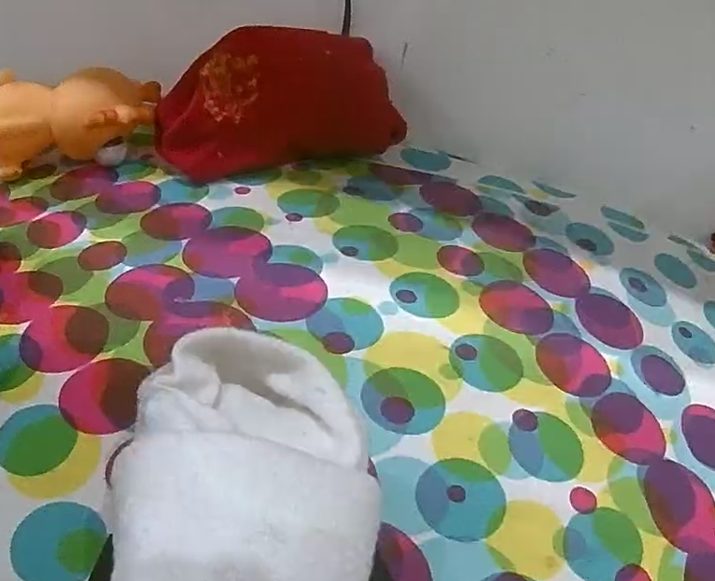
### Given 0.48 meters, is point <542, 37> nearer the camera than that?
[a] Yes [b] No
[a] Yes

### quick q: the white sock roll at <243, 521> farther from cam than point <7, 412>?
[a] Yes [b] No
[b] No

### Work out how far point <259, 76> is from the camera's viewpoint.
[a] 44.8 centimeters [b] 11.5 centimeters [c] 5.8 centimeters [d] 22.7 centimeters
[d] 22.7 centimeters

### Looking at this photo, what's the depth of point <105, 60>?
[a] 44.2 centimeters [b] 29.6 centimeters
[b] 29.6 centimeters

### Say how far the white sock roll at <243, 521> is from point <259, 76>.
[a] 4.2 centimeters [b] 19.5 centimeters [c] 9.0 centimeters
[b] 19.5 centimeters

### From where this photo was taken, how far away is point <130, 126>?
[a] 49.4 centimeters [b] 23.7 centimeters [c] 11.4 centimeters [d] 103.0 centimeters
[b] 23.7 centimeters

